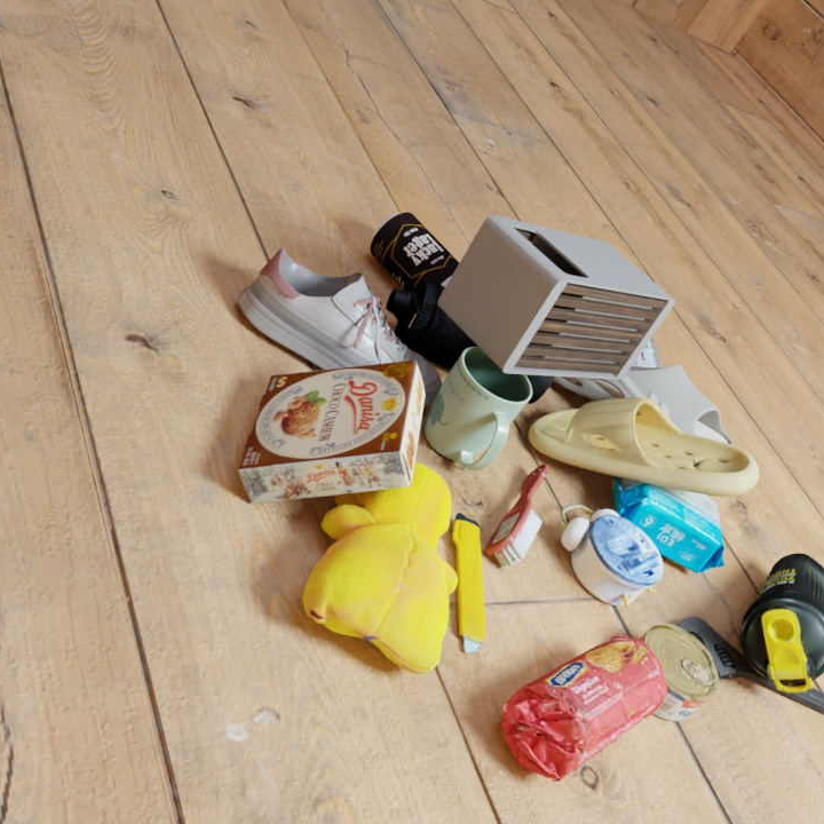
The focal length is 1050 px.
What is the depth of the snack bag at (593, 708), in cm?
89.5
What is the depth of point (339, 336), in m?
1.053
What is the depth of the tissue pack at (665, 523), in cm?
118.7
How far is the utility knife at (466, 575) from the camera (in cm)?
97.1
